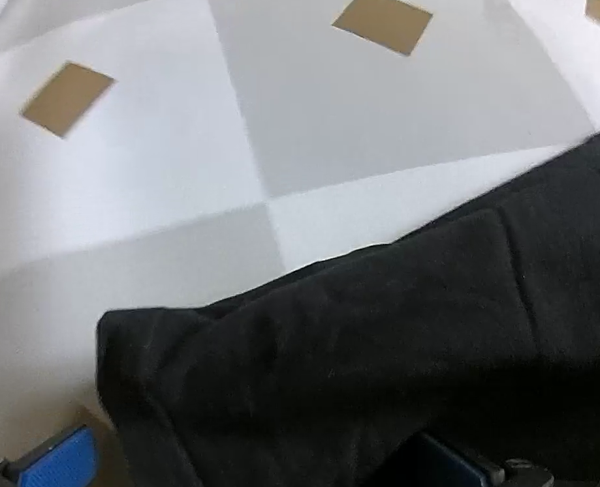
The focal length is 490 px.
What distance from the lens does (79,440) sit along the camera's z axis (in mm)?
112

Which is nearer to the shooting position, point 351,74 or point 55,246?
point 55,246

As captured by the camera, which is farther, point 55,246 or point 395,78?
point 395,78

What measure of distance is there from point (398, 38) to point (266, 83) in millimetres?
75

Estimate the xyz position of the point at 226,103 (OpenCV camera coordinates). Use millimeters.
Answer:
(-33, -65, 217)

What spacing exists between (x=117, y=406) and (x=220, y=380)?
0.032 meters

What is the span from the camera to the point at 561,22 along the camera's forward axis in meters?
0.247

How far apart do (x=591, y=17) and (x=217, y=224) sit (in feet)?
0.905

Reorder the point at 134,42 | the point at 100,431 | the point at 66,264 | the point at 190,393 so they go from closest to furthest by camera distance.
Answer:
the point at 190,393, the point at 100,431, the point at 66,264, the point at 134,42

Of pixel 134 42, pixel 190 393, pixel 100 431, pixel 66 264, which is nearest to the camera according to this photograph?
pixel 190 393

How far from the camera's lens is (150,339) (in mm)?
134

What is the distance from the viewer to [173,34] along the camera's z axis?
0.244m

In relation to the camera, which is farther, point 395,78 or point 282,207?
point 395,78

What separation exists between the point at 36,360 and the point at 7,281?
1.63 inches

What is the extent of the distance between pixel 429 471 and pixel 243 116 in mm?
163

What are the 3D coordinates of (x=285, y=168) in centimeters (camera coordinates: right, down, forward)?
(-0.6, -3.1, 20.0)

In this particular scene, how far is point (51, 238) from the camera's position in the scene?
0.189 meters

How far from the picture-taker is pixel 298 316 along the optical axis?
13.7cm

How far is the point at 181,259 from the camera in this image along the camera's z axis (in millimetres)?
183

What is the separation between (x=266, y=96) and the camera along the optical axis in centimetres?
21.8

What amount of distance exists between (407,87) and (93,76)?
0.159 m

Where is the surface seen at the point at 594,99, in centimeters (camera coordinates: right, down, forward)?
(15.8, -8.3, 22.0)

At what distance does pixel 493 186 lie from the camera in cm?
19.5
